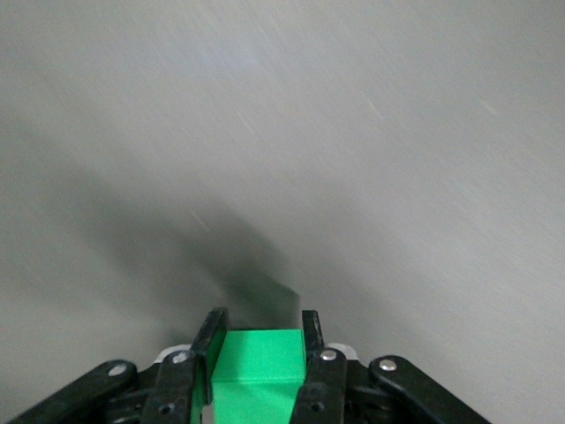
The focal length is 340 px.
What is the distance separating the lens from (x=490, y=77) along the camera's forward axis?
137 millimetres

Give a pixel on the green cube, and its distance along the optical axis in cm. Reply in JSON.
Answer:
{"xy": [257, 365], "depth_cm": 12.9}

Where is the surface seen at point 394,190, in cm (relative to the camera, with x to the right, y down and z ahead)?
(4.7, -1.1, 14.7)

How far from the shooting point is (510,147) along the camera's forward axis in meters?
0.145

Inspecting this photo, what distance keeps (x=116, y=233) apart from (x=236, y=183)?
2.18 inches

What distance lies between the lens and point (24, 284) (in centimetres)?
14.8

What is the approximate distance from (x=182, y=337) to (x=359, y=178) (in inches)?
4.27

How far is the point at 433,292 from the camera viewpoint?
160mm

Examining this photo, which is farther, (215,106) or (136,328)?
(136,328)

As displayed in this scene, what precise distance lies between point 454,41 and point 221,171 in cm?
10.6

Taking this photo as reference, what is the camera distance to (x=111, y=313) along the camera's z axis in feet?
0.503

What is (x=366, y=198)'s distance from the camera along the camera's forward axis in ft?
0.481

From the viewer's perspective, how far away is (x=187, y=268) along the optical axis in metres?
0.151

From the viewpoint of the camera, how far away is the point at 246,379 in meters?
0.123

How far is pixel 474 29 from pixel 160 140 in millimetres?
131

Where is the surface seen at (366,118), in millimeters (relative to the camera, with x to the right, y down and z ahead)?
(33, -39, 139)

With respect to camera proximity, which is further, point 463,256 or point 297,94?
point 463,256
